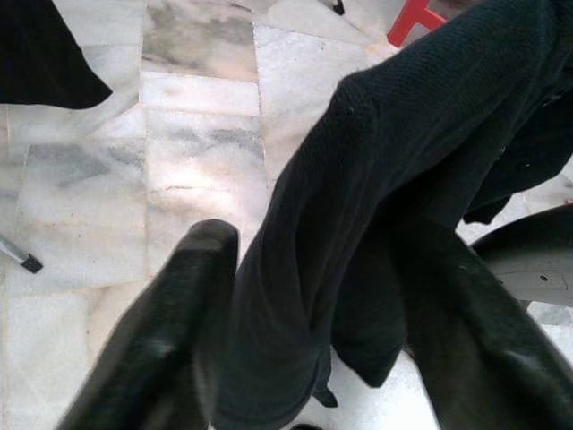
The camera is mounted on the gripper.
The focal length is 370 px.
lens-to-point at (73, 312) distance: 694 millimeters
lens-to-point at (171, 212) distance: 795 millimeters
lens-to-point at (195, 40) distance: 1004 millimeters
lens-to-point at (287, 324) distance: 99 millimeters
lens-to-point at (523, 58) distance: 85 millimeters
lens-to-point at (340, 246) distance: 83 millimeters
